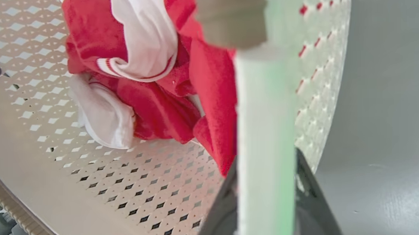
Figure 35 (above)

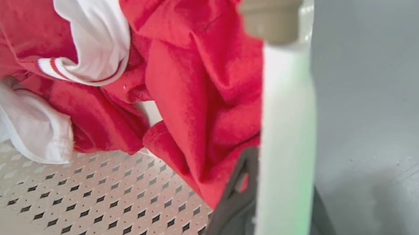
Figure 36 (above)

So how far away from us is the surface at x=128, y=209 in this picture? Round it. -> approximately 24 cm
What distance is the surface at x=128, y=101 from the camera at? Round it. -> approximately 25 cm
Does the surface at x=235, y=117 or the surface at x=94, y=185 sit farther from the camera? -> the surface at x=94, y=185
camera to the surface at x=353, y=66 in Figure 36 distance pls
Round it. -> approximately 29 cm
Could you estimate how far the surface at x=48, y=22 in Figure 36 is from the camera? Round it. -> approximately 23 cm
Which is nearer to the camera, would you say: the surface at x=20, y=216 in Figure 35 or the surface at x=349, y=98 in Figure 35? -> the surface at x=349, y=98 in Figure 35
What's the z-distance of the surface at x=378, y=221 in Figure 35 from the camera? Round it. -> approximately 21 cm
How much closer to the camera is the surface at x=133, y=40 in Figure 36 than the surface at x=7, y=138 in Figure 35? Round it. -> 7 cm
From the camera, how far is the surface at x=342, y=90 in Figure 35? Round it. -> approximately 20 cm
